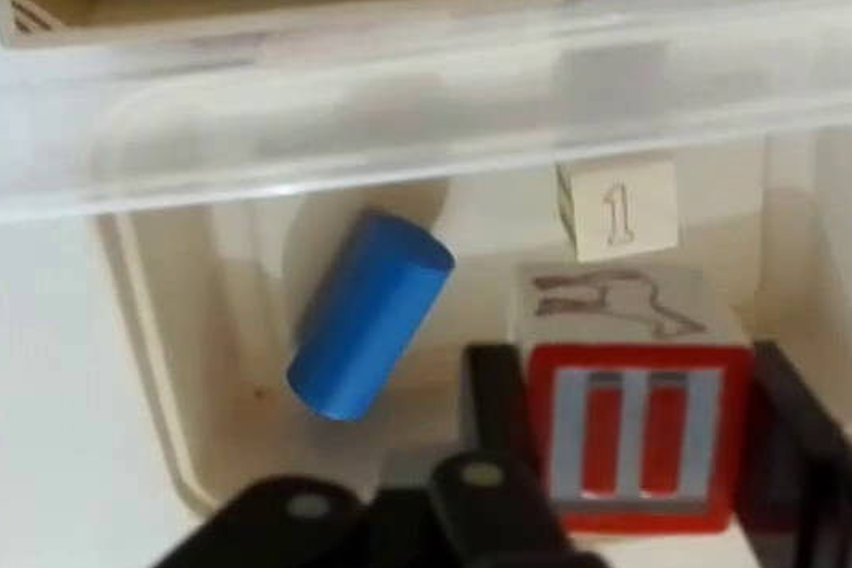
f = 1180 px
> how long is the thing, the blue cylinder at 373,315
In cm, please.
My estimate is 7.0 cm.
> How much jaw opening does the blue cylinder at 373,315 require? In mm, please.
38 mm or so.
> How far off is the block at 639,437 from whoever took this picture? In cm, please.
I'd estimate 15.7 cm.
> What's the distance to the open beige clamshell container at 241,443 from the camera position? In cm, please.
That's 39.1 cm.
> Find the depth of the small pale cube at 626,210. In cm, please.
The small pale cube at 626,210 sits about 38.4 cm away.
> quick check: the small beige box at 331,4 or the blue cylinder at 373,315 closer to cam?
The small beige box, by the look of it.
